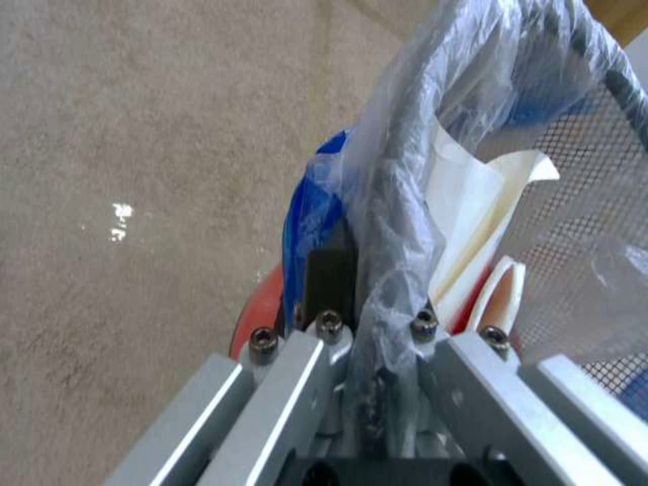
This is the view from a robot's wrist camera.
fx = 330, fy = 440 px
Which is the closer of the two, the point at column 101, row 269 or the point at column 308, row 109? The point at column 101, row 269
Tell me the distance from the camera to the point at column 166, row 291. Approx. 406 mm
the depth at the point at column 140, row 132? Approx. 457 mm
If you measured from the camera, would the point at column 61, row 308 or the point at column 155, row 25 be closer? The point at column 61, row 308
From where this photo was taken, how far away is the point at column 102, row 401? Approx. 347 mm
